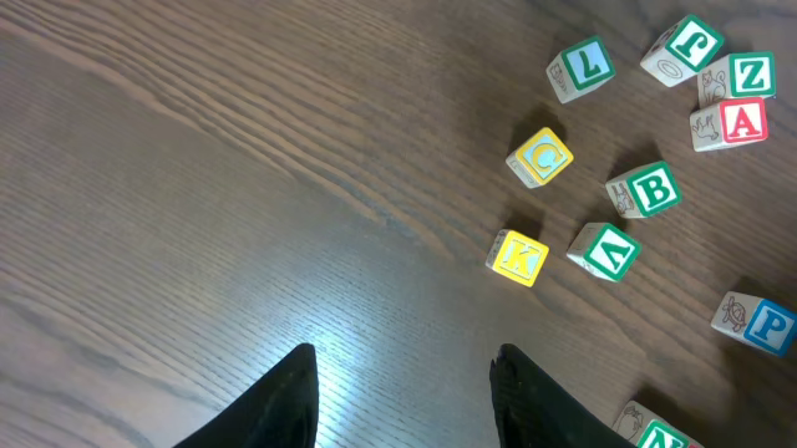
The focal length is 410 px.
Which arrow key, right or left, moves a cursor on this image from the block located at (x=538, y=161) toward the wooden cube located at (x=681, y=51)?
Right
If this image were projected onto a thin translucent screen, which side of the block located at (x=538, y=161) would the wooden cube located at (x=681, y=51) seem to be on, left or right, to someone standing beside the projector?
Right
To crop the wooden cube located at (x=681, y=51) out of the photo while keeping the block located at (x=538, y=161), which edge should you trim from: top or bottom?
Top
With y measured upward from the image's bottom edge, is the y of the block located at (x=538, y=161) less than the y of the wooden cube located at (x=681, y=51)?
Yes
